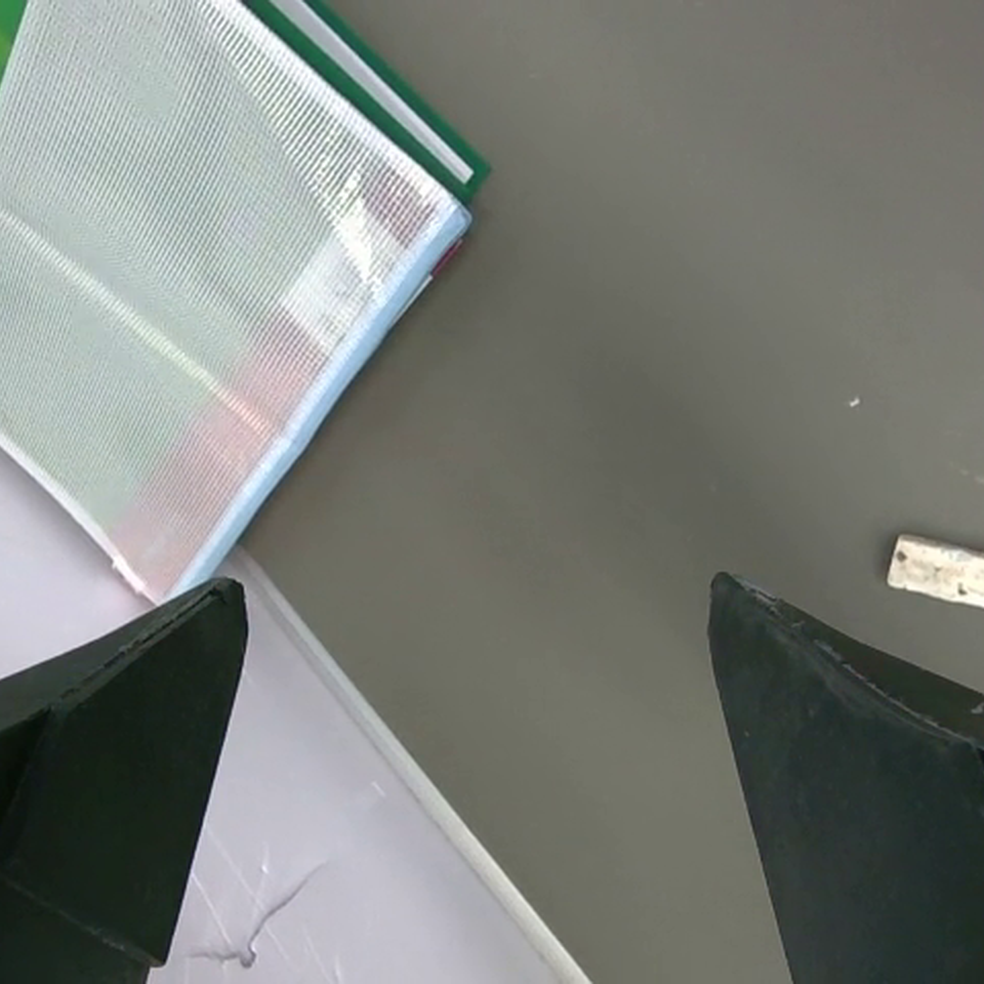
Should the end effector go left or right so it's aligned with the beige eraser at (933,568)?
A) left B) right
B

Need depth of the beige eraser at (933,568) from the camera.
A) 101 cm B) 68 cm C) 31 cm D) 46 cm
C

